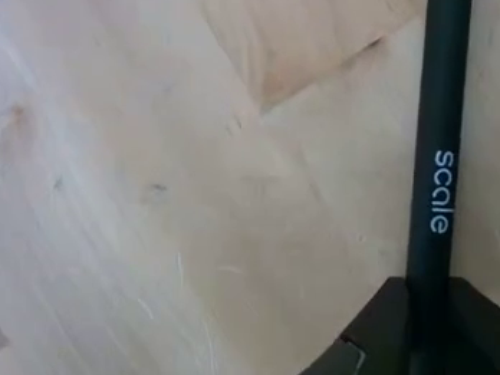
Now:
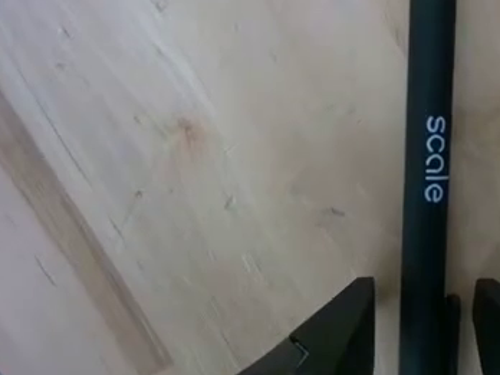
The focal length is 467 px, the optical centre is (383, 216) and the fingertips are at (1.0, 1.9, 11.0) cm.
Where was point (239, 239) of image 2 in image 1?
[68, 217]
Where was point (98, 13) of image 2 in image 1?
out of view
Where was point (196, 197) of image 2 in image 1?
[27, 178]
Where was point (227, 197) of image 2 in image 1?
[57, 177]
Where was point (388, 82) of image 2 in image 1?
[203, 61]
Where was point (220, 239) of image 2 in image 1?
[51, 218]
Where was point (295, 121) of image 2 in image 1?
[120, 101]
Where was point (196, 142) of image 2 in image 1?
[26, 125]
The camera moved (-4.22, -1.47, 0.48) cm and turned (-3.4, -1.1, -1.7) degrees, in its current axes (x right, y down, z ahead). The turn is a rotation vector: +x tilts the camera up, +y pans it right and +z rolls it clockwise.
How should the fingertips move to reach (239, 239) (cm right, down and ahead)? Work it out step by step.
In image 1: (68, 217)
Lens distortion: small
Without the rotation = (68, 217) rotated by (3.4, 1.1, 1.7) degrees = (81, 180)
Shift in x = 81 - 239 = -158 px
Pixels from centre = 81 - 383 = -302 px
Depth = (focal length * move right - pixels from centre * move ahead) / shift = (467 * (-4.22) - (-302) * 0.48) / (-158) = (-1970.74 - (-144.96)) / (-158) = -1825.78 / (-158) = 11.6 cm
Right of the camera = (x - centre x) * depth / focal length = (239 - 383) * 11.6 / 467 = -3.6 cm
Down from the camera = (y - centre y) * depth / focal length = (239 - 216) * 11.6 / 467 = 0.6 cm
Offset = (right, down, depth) - fingertips = (-3.6, 0.6, 11.6) - (1.0, 1.9, 11.0) = (-4.6, -1.3, 0.6) cm
Is that point where the fingertips would close? maybe
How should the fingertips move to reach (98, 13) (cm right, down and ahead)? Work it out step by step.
In image 1: out of view, so can't triangulate
Depth by eye: about 10.9 cm
Right of the camera: about -6.8 cm
Down from the camera: about -4.8 cm
Offset = (right, down, depth) - fingertips = (-6.8, -4.8, 10.9) - (1.0, 1.9, 11.0) = (-7.8, -6.7, -0.1) cm
Is that point where the fingertips would close? no
